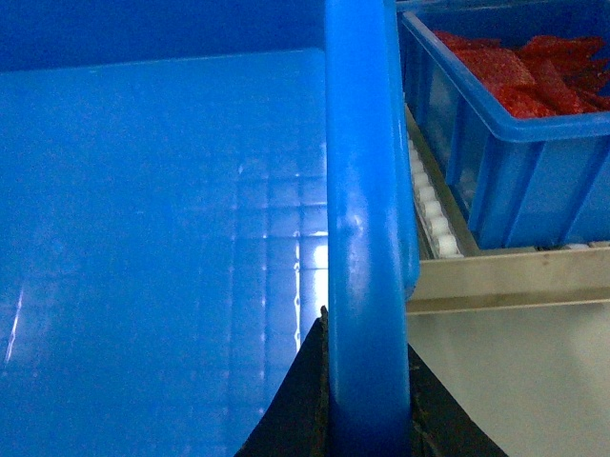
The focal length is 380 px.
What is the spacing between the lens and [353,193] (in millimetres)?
82

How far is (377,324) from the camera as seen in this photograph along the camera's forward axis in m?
0.073

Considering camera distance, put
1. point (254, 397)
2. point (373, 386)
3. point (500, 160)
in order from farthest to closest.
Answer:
point (500, 160) → point (254, 397) → point (373, 386)

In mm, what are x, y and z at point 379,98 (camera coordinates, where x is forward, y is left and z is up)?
(90, -16, 33)

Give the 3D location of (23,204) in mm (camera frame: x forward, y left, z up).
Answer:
(280, 210, 24)

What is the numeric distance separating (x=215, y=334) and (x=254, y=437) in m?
0.180

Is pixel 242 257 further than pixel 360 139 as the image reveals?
Yes

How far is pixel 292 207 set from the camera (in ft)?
0.834

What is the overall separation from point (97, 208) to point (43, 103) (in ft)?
0.359

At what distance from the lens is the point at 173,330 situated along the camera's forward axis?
0.775 ft

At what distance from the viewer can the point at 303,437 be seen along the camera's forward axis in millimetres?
61

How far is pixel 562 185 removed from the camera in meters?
0.376

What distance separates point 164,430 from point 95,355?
0.066 metres

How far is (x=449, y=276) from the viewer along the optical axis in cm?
43.6

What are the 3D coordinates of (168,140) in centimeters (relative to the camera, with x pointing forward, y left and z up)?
(28.0, 10.4, 7.1)

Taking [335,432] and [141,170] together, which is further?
[141,170]

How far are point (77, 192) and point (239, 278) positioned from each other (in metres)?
0.142

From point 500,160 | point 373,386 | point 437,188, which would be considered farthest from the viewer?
point 437,188

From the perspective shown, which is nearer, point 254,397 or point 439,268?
point 254,397

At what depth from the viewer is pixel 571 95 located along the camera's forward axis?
534 mm

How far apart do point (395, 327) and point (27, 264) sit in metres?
0.285

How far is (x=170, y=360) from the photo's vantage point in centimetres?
23.1
